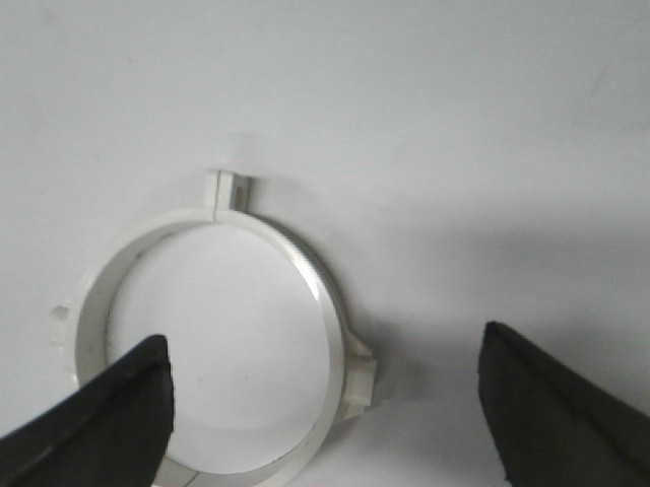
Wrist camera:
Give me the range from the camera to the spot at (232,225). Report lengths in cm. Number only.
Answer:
20.0
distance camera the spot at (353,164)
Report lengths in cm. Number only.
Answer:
20.7
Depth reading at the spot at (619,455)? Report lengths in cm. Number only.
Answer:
6.5
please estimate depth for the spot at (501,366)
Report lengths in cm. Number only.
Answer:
10.2
